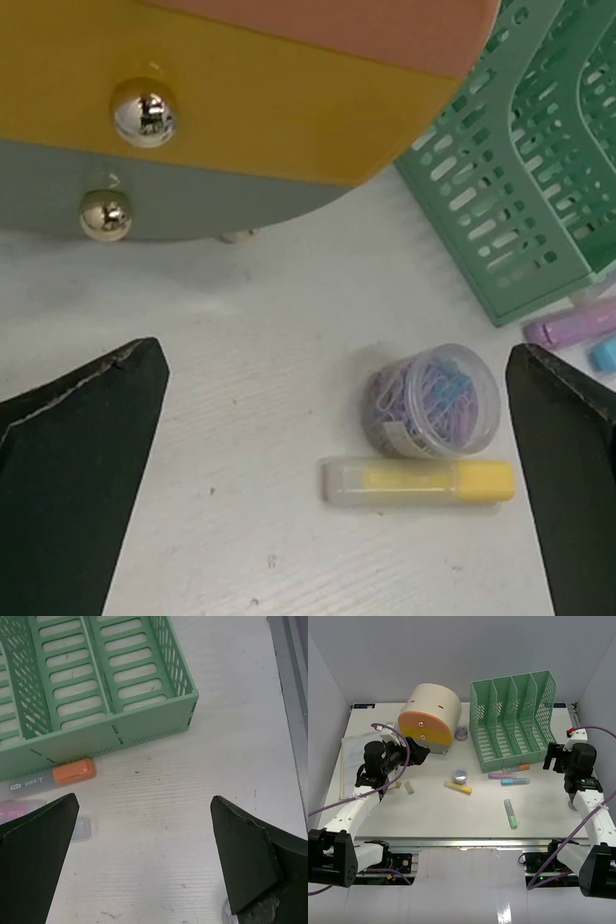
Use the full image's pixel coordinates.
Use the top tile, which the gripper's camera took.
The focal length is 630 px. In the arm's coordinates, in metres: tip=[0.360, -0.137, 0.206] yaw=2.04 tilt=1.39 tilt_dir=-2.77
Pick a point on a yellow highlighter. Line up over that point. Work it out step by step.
Yellow highlighter: at (419, 478)
Spot straight below the gripper: (156, 481)
Gap right in the image ~ 0.138 m
Gap up in the image ~ 0.013 m
Image right, in the arm's axes = (cos(yaw), sin(yaw)) = (cos(2.04), sin(2.04)) = (-0.452, 0.892)
Image up, in the arm's axes = (-sin(yaw), cos(yaw)) = (-0.892, -0.452)
Move = gap right * image right + gap up * image up = 0.138 * (-0.452, 0.892) + 0.013 * (-0.892, -0.452) = (-0.074, 0.117) m
Goal = tip + move = (0.360, -0.137) + (-0.074, 0.117) = (0.286, -0.020) m
Distance to move = sqrt((-0.074)**2 + 0.117**2) = 0.138 m
Lined up already (within 0.02 m)? 0.138 >= 0.02, so no
